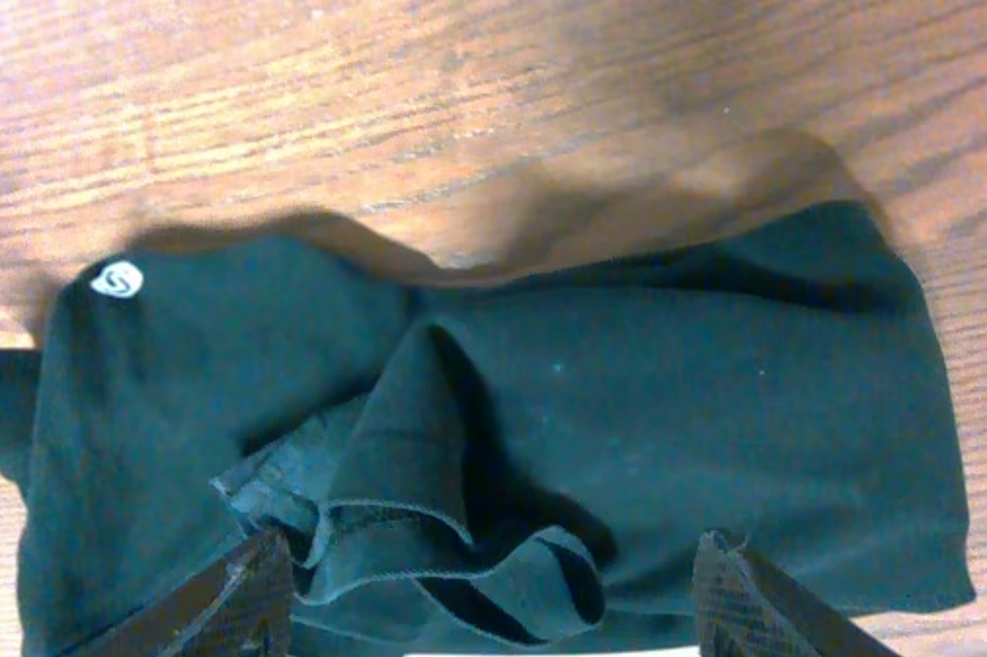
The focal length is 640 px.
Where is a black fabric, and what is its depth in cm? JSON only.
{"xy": [494, 441], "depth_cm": 21.8}
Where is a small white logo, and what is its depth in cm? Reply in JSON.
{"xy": [118, 281], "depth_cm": 25.4}
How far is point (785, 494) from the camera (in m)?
0.209
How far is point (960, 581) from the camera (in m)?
0.214
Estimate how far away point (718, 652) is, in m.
0.087
